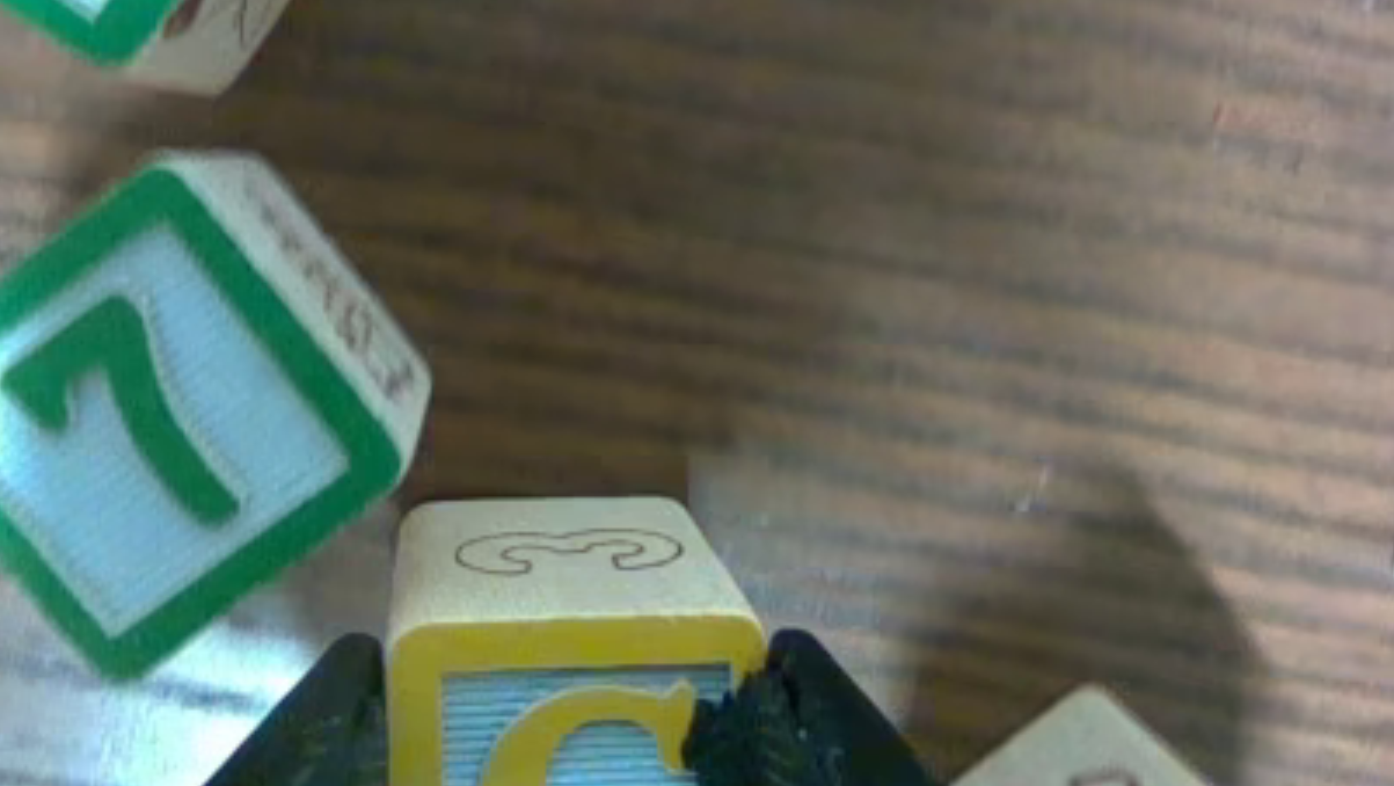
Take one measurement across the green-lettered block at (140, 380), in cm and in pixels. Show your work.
Physical size: about 2.9 cm
Opposite edges: (41, 251), (283, 564)
Apparent size = sqrt((283 - 41)^2 + (564 - 251)^2) = 396 px
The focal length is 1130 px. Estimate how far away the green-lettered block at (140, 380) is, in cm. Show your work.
Distance = focal length * physical size / apparent size = 1130 * 2.9 / 396 = 8.3 cm
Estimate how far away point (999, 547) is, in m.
0.119
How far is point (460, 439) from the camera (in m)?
0.115
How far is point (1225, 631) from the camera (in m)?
0.122
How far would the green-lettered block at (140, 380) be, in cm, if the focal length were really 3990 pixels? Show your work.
Distance = focal length * physical size / apparent size = 3990 * 2.9 / 396 = 29.2 cm
